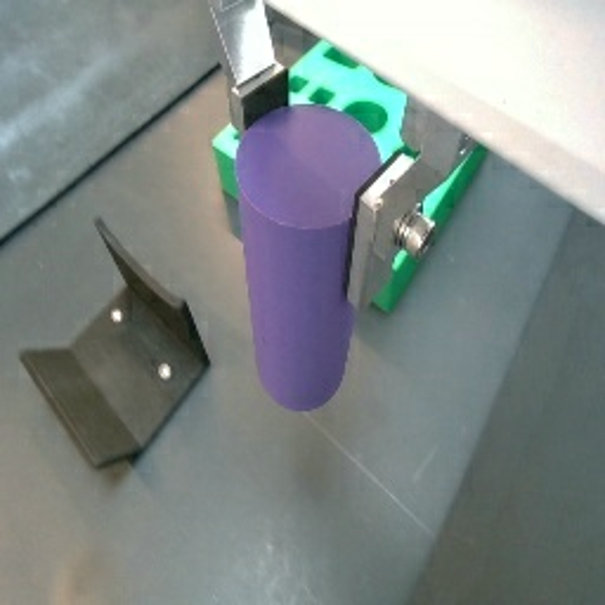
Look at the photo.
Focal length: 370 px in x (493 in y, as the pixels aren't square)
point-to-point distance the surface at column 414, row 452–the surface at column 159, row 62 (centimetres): 50.9
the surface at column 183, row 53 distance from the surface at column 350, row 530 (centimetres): 52.9
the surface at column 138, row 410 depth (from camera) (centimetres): 31.4
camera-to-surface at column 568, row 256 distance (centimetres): 34.0
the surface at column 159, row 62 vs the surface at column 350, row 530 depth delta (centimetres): 25.9
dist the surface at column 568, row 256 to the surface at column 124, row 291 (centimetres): 43.1
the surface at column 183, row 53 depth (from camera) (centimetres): 54.2
